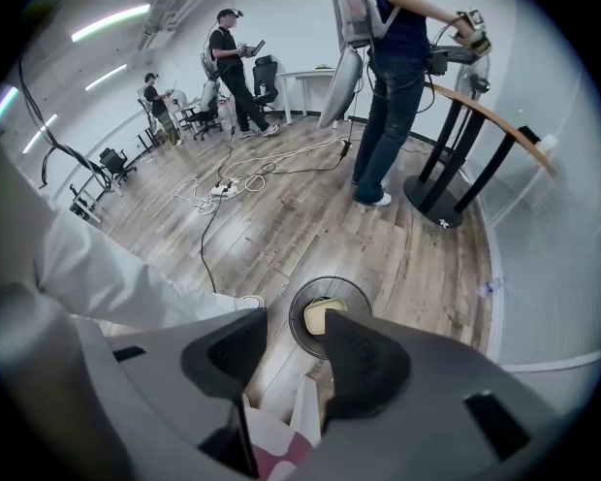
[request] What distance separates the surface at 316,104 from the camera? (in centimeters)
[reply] I'd say 181.6 centimeters.
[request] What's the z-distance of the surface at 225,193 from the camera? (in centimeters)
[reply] 102.9 centimeters or so.
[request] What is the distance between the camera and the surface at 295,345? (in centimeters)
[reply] It's 55.0 centimeters away.
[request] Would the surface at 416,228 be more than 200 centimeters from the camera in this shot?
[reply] no
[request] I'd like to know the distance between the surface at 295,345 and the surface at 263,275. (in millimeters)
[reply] Just about 362 millimeters.
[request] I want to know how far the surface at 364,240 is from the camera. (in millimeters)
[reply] That's 770 millimeters.
